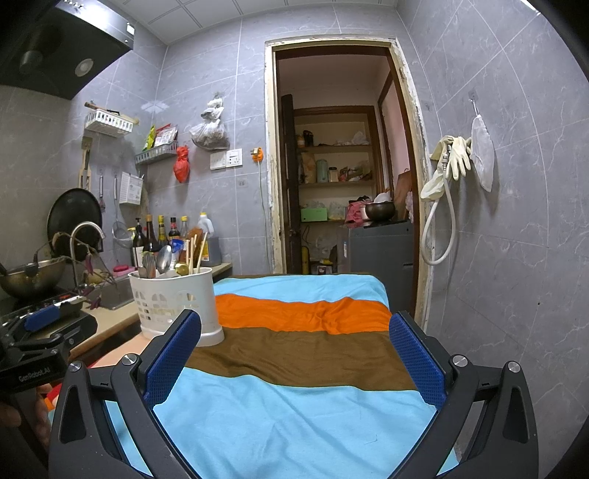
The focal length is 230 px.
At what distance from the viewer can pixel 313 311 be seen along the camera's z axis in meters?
0.49

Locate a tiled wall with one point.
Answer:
(515, 258)

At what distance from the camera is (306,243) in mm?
2281

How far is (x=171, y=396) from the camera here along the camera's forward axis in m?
0.20

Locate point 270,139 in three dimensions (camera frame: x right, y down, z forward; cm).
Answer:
(-10.5, -50.7, 99.3)

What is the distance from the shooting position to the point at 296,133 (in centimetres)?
225.0

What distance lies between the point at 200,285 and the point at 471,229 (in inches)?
37.55

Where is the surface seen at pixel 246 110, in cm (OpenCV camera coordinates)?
(-23.1, -68.3, 97.8)

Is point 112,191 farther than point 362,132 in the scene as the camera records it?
No

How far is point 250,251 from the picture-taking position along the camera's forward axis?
106.9 centimetres

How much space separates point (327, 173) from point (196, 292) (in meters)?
2.13

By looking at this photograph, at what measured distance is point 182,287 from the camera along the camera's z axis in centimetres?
33.6

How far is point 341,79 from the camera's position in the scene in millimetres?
1810

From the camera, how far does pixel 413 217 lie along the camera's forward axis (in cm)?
105.0

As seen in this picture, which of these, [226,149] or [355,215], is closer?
[226,149]

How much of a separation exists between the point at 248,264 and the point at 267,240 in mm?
155

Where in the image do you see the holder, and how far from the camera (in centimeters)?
(176,304), 33.9 centimeters

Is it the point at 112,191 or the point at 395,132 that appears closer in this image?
the point at 112,191

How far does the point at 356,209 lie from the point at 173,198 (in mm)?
1471

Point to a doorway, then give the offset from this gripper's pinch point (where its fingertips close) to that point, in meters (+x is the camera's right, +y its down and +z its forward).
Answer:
(338, 184), offset (0.479, -0.671, 2.126)
